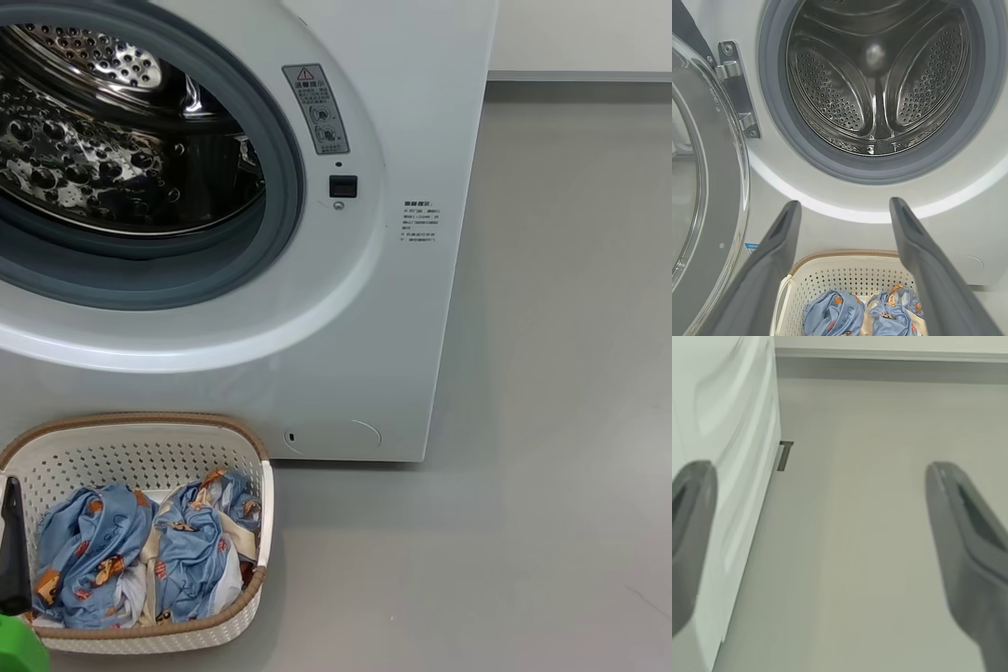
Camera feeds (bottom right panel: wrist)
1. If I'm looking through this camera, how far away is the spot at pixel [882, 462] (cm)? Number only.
87.0
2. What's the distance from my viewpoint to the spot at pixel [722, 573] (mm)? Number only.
564
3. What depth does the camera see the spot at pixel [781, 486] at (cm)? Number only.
81.9
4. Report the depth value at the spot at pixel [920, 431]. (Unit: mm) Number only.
936
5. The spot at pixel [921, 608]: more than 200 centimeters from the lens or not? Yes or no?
No.
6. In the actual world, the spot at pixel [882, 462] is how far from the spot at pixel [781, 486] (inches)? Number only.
6.8
